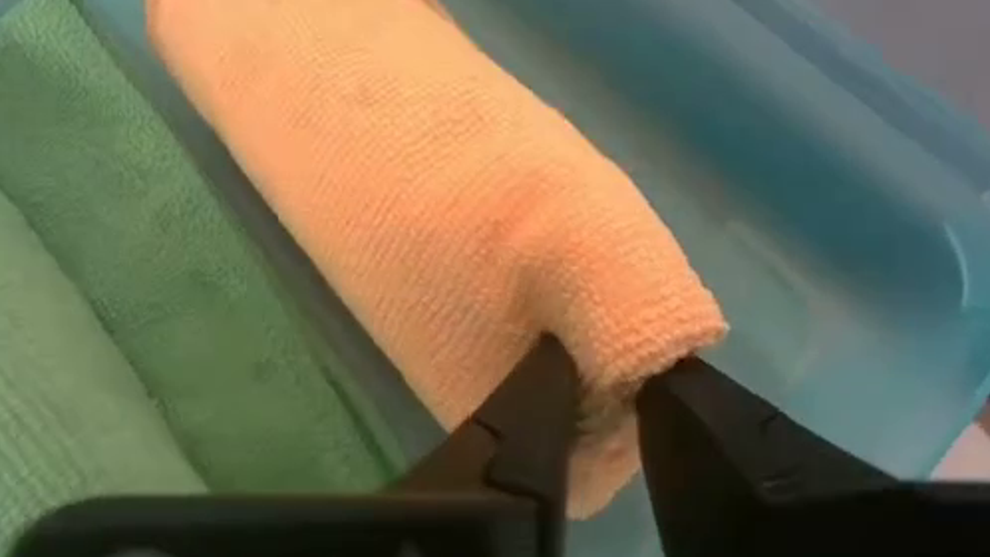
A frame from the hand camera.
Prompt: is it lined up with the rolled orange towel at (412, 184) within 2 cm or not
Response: no

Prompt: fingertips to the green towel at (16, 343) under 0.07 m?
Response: no

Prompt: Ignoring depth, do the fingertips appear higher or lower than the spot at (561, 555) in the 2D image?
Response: higher

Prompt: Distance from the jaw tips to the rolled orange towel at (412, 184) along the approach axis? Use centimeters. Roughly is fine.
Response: 2 cm

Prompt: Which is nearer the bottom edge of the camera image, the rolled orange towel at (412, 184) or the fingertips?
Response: the fingertips

